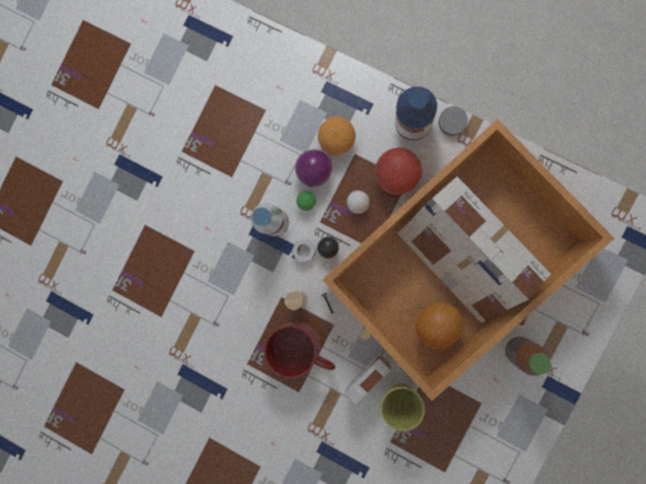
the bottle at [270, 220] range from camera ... 40.8 inches.
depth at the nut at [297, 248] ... 45.0 inches.
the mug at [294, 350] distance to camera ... 45.4 inches.
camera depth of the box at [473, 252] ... 39.0 inches.
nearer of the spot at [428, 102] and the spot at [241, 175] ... The spot at [428, 102].
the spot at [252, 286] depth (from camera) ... 46.0 inches.
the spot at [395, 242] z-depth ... 45.0 inches.
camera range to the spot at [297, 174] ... 44.1 inches.
